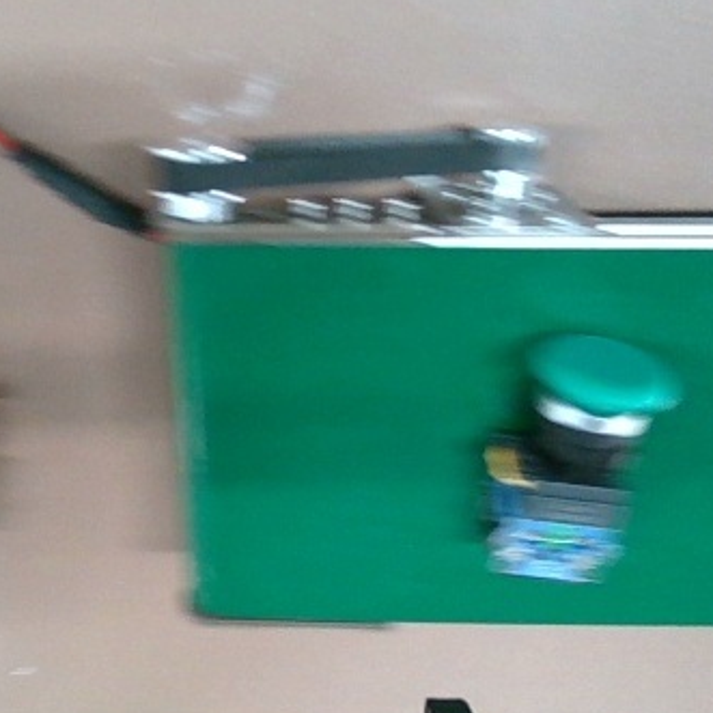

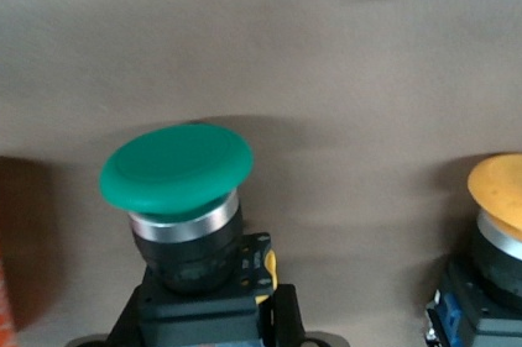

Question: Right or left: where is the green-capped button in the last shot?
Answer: Left

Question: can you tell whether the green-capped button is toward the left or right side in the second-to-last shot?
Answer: Right

